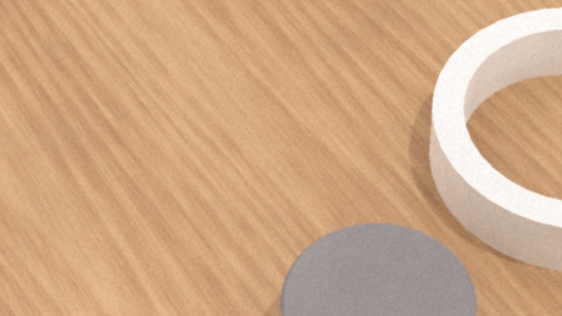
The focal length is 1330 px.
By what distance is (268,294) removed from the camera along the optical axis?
43.8 centimetres

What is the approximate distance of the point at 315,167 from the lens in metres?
0.470

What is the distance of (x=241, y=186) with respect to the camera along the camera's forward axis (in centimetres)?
46.6

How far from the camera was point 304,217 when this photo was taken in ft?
1.497

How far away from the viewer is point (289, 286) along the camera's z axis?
0.406m

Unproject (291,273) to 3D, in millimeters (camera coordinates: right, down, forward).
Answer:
(3, 36, 408)

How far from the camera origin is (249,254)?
1.470ft

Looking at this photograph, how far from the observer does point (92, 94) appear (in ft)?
1.627

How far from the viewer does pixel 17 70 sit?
0.506m

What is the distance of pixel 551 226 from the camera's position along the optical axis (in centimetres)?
42.2

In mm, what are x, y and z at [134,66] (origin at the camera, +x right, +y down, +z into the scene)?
(-56, -35, 504)
